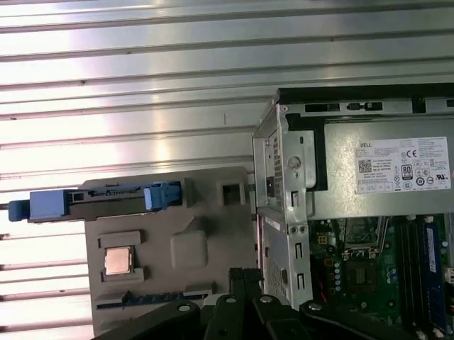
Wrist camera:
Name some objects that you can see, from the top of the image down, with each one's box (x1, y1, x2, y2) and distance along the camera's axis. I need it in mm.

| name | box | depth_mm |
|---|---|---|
| blue black plastic bracket | [8, 181, 182, 222] | 220 |
| green motherboard | [309, 215, 452, 339] | 359 |
| blue ram stick | [421, 222, 447, 331] | 344 |
| square cpu chip | [104, 246, 133, 276] | 354 |
| blue ram stick | [96, 292, 207, 309] | 348 |

